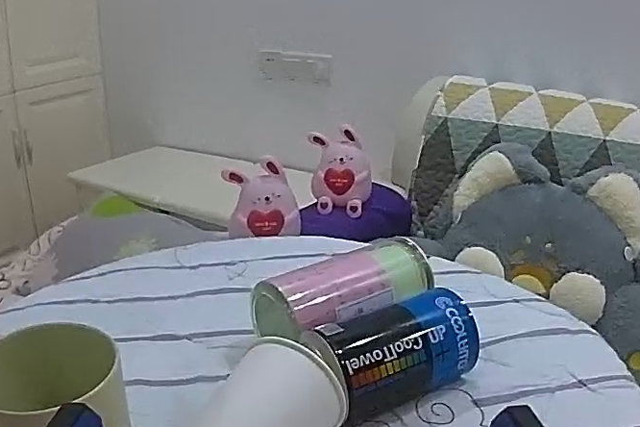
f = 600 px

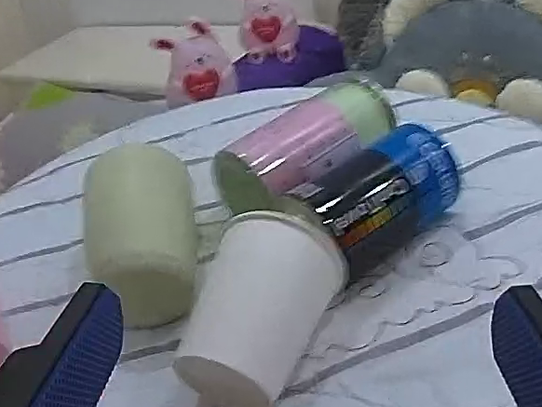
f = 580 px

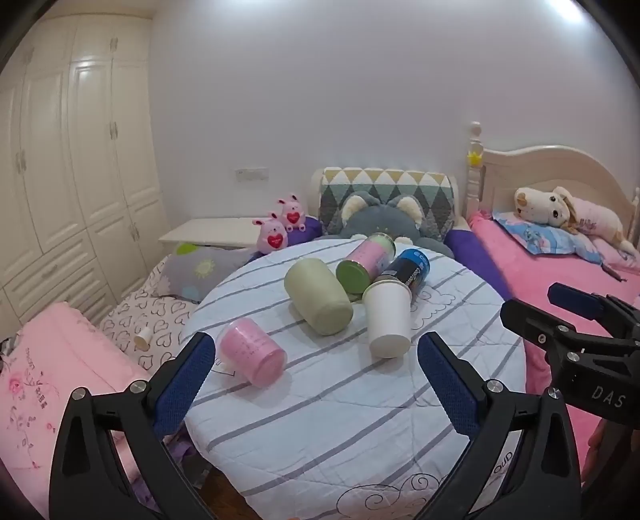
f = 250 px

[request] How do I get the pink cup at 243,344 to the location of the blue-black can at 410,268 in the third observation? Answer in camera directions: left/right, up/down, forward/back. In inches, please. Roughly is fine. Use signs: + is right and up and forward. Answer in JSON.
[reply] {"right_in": 9, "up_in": 3, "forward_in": 4}
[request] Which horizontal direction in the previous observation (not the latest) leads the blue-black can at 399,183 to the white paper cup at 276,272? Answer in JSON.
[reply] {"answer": "left"}
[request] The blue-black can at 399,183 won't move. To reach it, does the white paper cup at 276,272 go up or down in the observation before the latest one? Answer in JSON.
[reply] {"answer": "up"}
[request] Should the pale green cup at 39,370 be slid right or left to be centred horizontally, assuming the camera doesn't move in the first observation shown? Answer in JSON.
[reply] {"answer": "right"}
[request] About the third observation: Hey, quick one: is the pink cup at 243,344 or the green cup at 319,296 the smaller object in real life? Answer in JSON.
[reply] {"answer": "pink cup"}
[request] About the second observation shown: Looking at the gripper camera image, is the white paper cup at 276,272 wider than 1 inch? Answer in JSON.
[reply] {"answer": true}
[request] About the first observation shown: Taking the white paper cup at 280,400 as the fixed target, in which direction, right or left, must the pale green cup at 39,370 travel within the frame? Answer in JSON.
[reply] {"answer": "right"}
